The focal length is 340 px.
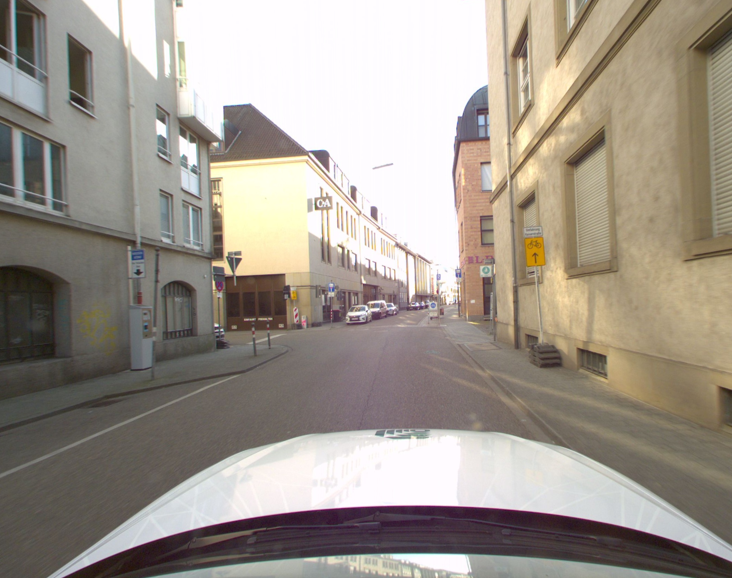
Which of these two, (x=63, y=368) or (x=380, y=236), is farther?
(x=380, y=236)

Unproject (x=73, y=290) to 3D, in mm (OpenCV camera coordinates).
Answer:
(-6470, 65, 8215)

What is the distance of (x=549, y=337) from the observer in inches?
280

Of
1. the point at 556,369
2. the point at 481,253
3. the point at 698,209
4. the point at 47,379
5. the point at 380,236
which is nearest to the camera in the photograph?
the point at 698,209

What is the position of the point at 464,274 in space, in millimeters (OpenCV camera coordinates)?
(7155, -1027, 23655)

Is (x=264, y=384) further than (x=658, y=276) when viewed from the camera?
Yes

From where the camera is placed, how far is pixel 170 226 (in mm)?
11571

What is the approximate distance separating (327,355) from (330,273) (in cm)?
1913

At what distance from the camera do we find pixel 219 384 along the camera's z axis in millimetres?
7482

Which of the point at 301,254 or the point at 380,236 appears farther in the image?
the point at 380,236

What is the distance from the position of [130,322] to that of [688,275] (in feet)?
38.2

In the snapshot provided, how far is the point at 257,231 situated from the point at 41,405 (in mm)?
20334

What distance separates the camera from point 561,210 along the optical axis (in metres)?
6.49

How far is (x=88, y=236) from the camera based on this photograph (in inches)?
341

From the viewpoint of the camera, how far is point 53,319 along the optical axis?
8119 mm

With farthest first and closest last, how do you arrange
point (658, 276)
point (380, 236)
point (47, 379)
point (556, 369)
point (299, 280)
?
point (380, 236), point (299, 280), point (47, 379), point (556, 369), point (658, 276)

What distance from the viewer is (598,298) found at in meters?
5.20

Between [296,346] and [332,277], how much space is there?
16253mm

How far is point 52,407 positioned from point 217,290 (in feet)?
28.1

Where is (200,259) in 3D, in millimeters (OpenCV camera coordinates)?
(-5945, -1047, 12955)

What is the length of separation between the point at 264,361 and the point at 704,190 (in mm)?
9795

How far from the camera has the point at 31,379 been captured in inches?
283

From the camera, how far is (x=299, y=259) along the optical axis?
991 inches
